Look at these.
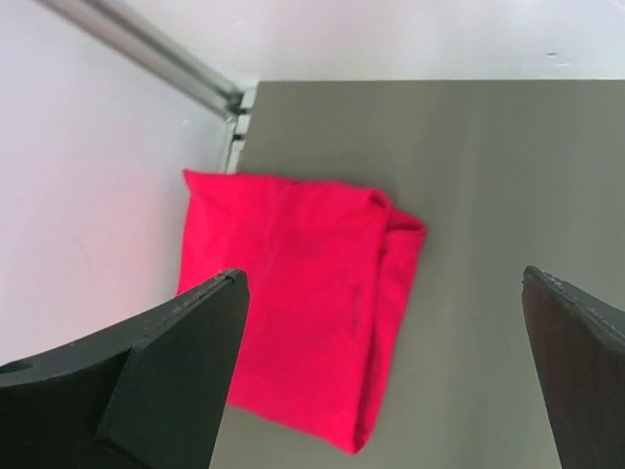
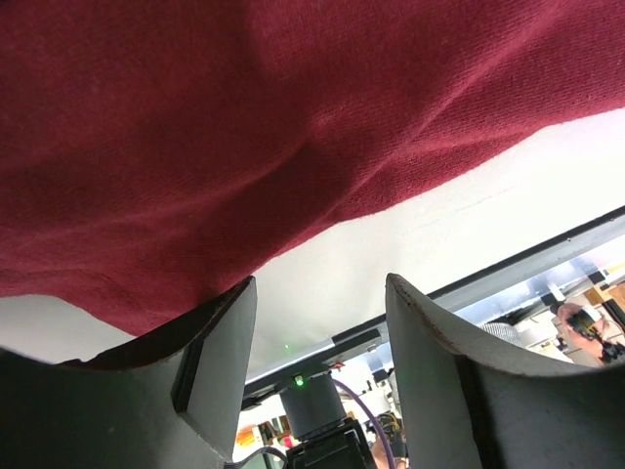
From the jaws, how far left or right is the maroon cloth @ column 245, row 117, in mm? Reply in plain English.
Something like 16 mm left.
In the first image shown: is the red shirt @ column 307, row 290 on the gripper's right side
nope
